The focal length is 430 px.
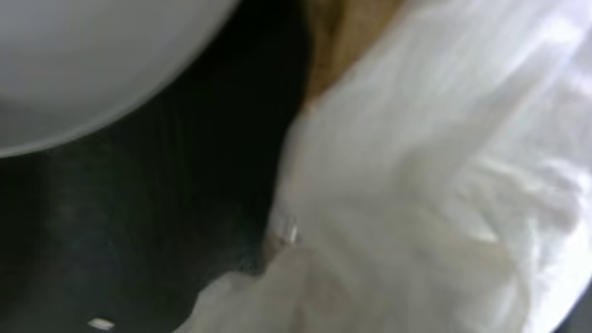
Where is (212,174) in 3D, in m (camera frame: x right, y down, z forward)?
(-0.028, 0.003, 0.139)

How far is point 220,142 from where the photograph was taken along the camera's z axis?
138 millimetres

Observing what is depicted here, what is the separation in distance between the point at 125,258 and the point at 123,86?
0.200 feet

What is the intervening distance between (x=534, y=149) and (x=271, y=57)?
0.080 meters

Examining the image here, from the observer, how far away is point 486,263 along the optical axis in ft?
0.363

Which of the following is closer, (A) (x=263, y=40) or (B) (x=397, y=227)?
(B) (x=397, y=227)

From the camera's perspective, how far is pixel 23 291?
14.2 centimetres

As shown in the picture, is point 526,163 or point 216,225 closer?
point 526,163

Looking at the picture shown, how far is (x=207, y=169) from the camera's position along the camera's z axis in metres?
0.139

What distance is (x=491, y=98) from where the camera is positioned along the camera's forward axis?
4.70 inches

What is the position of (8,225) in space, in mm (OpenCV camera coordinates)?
(-96, 20, 136)

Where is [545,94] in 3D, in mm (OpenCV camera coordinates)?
(70, -20, 123)

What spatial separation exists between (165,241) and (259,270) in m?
0.034

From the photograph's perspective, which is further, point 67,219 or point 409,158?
point 67,219

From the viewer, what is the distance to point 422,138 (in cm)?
11.6

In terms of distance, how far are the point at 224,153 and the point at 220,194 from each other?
0.045ft

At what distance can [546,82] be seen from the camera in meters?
0.123

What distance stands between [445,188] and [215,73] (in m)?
0.076

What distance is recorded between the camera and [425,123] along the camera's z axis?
116mm

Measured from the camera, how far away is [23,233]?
0.137 m

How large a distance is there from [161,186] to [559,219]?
119 millimetres
